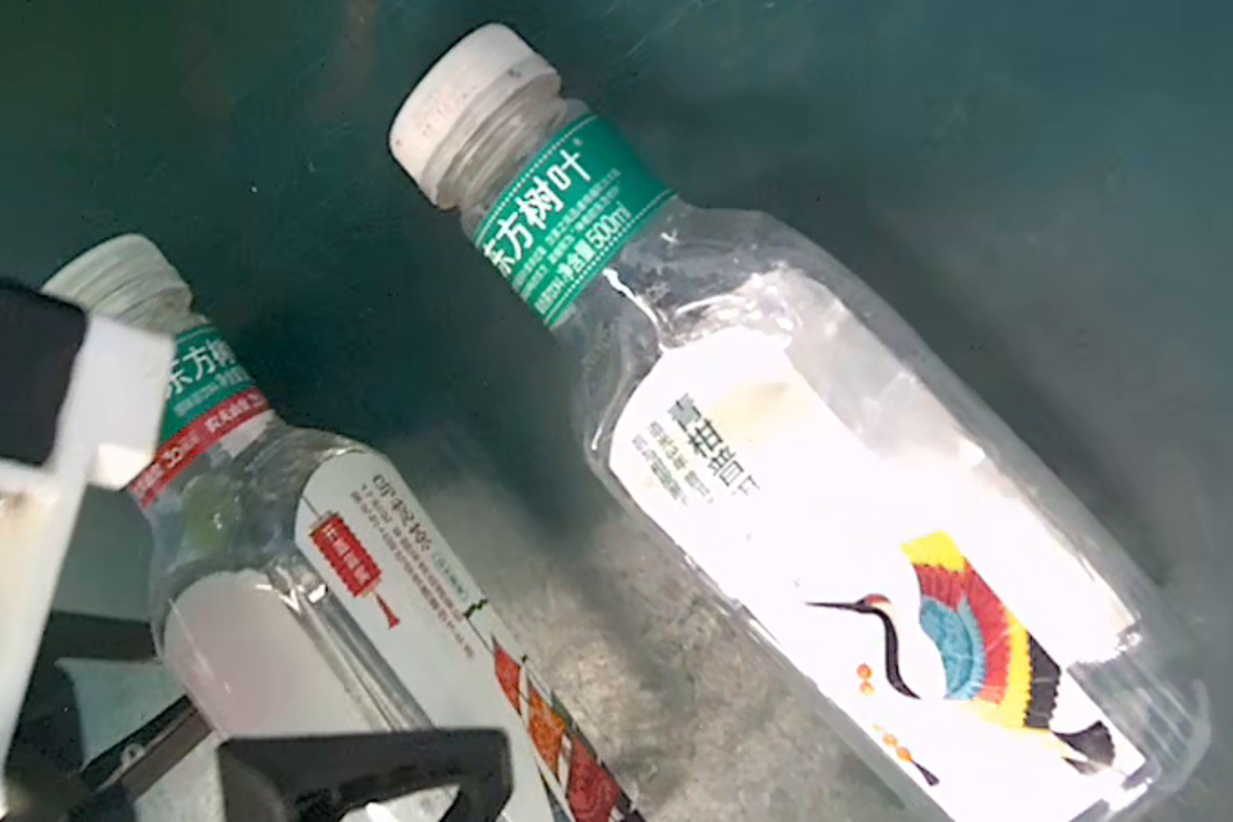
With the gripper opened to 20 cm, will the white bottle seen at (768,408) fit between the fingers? yes
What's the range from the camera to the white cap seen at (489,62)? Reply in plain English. Depth: 27.3 cm.
